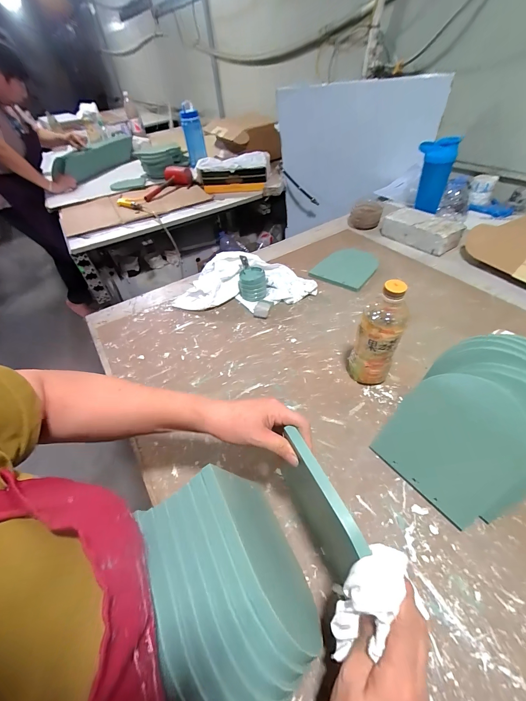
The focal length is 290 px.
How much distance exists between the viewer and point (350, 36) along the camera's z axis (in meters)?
1.17

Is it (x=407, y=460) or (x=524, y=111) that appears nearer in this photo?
(x=407, y=460)

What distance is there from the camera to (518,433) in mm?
353

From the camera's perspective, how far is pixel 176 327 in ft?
2.33

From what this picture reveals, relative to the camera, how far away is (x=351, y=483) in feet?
1.41

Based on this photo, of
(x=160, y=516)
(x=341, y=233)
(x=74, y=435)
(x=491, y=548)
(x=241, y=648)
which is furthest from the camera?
(x=341, y=233)

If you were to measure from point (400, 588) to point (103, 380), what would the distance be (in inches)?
13.89

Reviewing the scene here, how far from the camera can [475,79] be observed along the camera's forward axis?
91.3 centimetres

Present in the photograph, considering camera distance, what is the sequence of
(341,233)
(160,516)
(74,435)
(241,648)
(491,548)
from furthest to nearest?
(341,233), (491,548), (74,435), (160,516), (241,648)

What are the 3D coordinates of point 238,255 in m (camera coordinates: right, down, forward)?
(-0.067, -0.254, 0.772)

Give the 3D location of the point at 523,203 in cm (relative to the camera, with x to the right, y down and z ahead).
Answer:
(85.1, -48.3, 94.8)

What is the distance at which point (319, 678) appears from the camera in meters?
0.30

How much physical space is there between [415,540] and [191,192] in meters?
1.69

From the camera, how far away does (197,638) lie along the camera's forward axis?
227mm

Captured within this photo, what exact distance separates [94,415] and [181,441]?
194 mm

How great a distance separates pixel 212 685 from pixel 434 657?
9.73 inches

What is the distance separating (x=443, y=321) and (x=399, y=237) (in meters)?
0.41

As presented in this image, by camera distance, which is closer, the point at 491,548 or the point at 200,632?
the point at 200,632

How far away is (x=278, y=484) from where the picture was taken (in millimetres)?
435

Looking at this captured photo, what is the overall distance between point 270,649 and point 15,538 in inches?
8.00

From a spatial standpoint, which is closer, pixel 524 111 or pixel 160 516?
pixel 160 516

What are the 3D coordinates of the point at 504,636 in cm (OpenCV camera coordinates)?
(25.7, 30.4, 31.2)

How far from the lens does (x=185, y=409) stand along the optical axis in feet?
1.09
